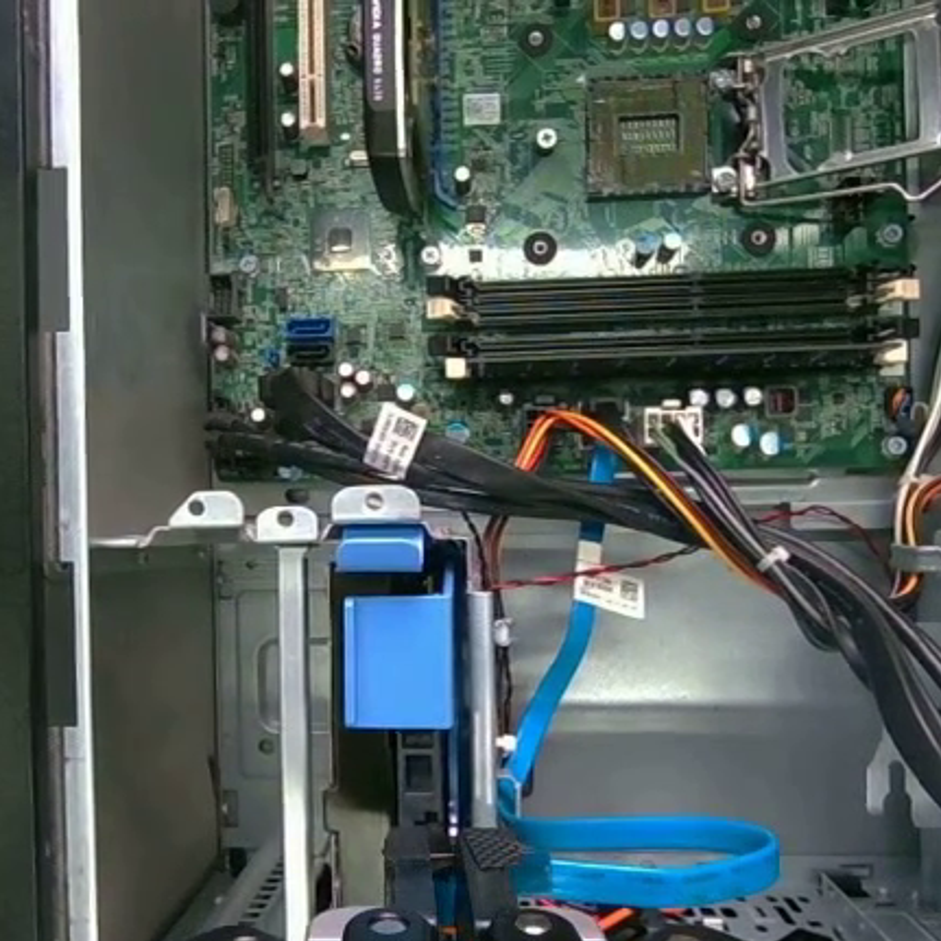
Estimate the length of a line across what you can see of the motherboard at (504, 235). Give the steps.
Real size ≈ 24.5 cm
Endpoints: (212, 235), (911, 235)
Size in pixels = 911 - 212 = 699 px
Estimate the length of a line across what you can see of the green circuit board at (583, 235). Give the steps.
Real size ≈ 24.5 cm
Endpoints: (212, 235), (911, 235)
Size in pixels = 911 - 212 = 699 px
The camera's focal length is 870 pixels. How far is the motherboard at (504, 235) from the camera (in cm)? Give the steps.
Distance = focal length * real size / size in pixels = 870 * 24.5 / 699 = 30.5 cm
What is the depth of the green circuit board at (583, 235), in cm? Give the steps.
Distance = focal length * real size / size in pixels = 870 * 24.5 / 699 = 30.5 cm
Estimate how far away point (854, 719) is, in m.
0.313
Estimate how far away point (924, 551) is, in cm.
26.5
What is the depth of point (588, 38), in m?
0.305
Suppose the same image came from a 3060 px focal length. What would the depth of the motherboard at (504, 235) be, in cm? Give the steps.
Distance = focal length * real size / size in pixels = 3060 * 24.5 / 699 = 107.3 cm
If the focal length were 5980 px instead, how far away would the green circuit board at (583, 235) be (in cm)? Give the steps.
Distance = focal length * real size / size in pixels = 5980 * 24.5 / 699 = 209.6 cm
